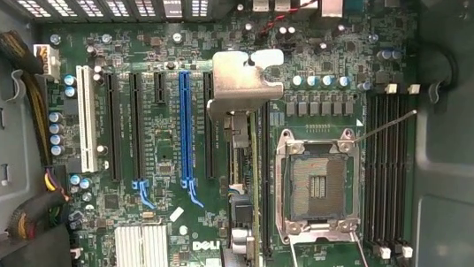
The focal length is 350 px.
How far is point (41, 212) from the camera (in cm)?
23.6
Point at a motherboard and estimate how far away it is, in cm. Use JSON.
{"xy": [159, 179], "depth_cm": 30.2}
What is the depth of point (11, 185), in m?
0.245
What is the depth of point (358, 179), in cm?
31.3
